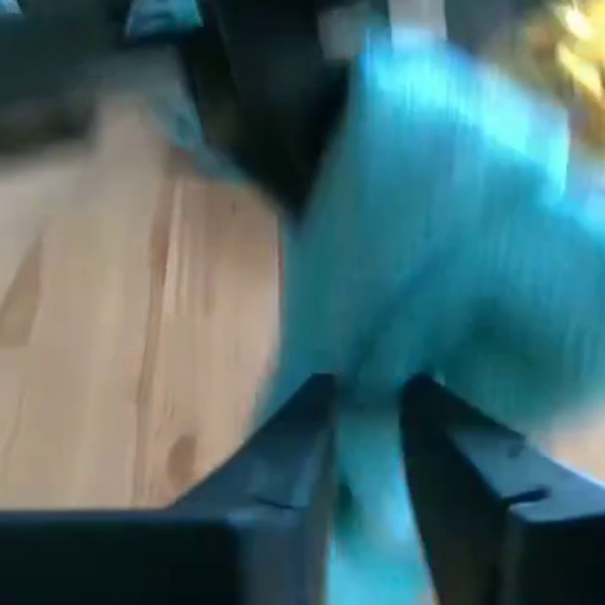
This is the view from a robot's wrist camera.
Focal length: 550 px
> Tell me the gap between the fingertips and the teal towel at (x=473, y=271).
Approximately 3.1 centimetres.
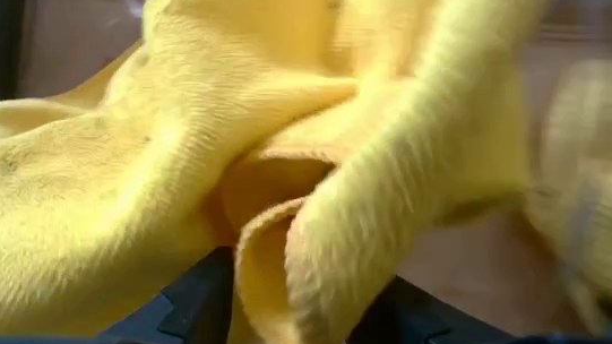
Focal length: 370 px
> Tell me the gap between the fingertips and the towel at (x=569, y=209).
Approximately 17.0 centimetres.
